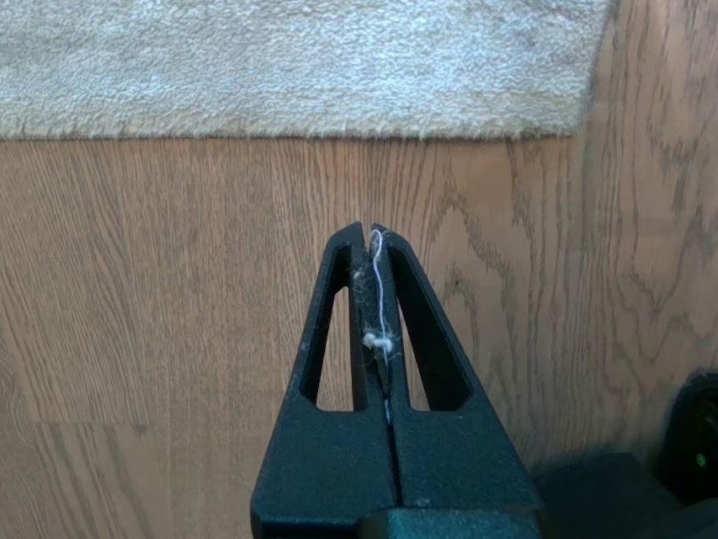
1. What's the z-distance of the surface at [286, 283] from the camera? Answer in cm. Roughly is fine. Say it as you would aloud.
Forty-eight centimetres
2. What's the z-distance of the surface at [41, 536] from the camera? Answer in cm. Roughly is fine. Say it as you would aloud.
Sixty centimetres
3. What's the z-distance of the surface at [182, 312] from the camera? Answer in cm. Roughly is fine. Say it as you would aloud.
Forty-eight centimetres
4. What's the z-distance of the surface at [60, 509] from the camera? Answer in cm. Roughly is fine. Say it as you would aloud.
Fifty-eight centimetres
